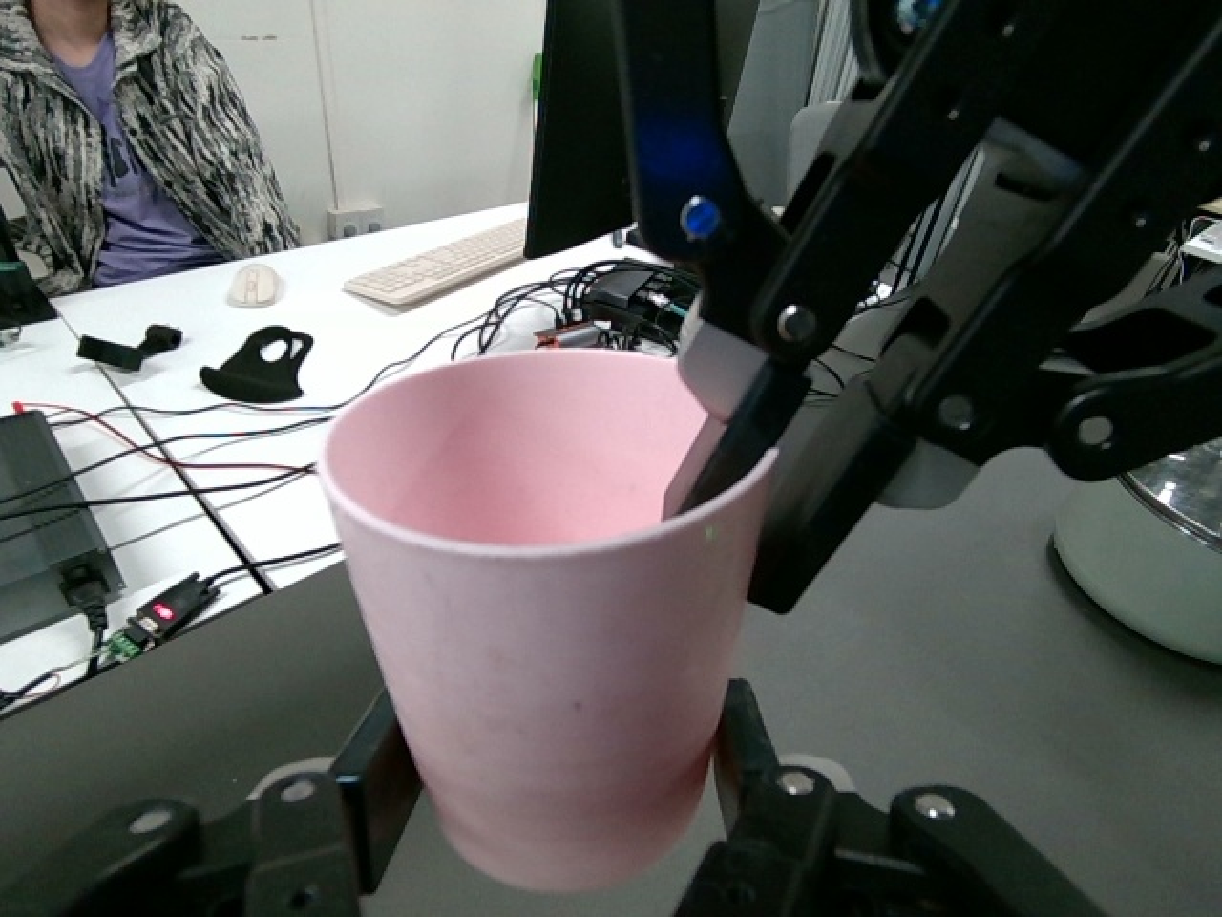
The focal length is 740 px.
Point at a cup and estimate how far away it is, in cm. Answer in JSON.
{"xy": [554, 625], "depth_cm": 9.1}
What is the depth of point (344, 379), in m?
0.947
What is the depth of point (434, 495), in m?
0.142
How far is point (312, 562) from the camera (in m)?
0.698
